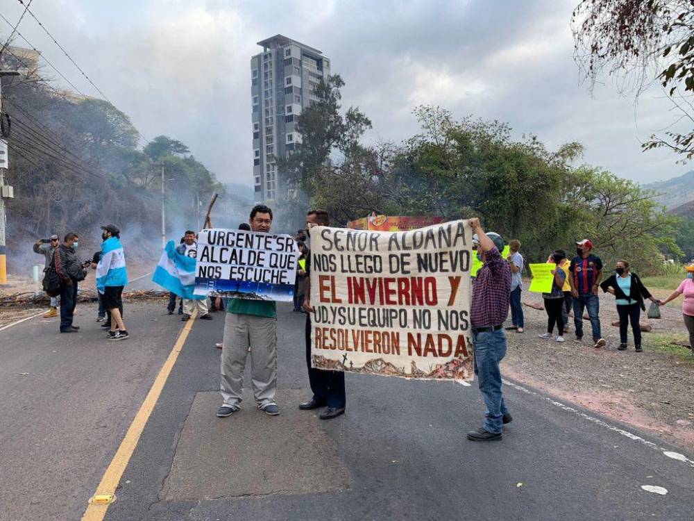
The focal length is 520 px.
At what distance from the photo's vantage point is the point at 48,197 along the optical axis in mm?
34312

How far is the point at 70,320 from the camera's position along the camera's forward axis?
32.2 feet

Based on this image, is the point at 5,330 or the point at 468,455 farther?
the point at 5,330

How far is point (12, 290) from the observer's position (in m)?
19.3

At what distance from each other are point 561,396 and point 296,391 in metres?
3.13

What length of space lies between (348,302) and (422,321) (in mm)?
712

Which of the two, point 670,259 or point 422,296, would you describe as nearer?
point 422,296

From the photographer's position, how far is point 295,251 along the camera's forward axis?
5.24m

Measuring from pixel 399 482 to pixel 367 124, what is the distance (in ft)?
162

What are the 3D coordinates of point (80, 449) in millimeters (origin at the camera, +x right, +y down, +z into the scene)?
(-2166, 1539, 4234)

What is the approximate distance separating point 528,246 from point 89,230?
31.8 metres

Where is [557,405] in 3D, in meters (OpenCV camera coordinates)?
(2.32, 1.60, 5.74)

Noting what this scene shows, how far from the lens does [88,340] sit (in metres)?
9.02

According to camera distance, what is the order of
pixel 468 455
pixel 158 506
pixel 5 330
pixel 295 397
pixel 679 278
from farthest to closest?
1. pixel 679 278
2. pixel 5 330
3. pixel 295 397
4. pixel 468 455
5. pixel 158 506

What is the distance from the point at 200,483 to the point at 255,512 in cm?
58

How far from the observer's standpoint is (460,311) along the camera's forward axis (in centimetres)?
425

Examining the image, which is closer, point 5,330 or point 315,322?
point 315,322

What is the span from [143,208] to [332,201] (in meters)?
32.8

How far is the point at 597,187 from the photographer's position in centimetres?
3150

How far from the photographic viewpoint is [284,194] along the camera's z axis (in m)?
54.0

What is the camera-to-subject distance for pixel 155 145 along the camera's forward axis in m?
78.9

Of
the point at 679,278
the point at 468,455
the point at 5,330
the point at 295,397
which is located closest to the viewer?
the point at 468,455

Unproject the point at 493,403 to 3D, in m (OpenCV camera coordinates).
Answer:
(1.28, 1.24, 4.53)
